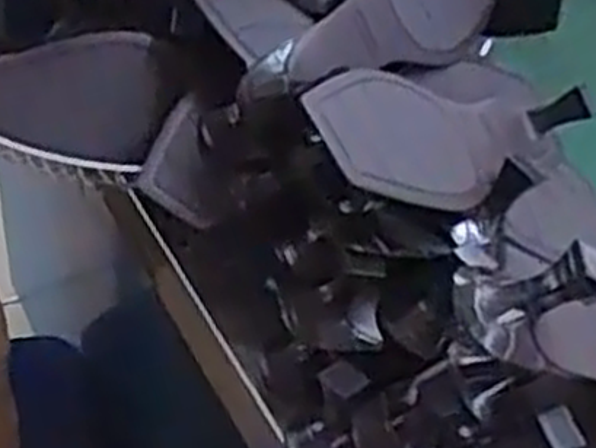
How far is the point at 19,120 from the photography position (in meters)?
0.642

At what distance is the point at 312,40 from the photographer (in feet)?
1.903

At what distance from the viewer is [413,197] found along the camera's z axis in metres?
0.517

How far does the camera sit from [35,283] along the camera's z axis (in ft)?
5.405

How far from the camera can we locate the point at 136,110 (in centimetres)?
63.8

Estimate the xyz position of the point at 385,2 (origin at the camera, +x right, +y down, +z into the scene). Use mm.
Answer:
(47, -124, 633)

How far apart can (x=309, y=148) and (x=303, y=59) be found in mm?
46

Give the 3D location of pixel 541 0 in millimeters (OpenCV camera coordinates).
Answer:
(143, -133, 691)

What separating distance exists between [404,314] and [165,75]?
19.4 centimetres

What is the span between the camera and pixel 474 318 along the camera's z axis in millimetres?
467

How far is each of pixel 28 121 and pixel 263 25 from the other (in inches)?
5.90

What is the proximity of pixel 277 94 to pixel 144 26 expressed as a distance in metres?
0.121

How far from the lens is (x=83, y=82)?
2.066ft

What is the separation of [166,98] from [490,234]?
7.67 inches

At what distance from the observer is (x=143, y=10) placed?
0.636 m

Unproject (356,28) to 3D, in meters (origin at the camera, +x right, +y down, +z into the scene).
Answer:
(0.030, -0.106, 0.610)

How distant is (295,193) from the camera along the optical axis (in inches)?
23.66
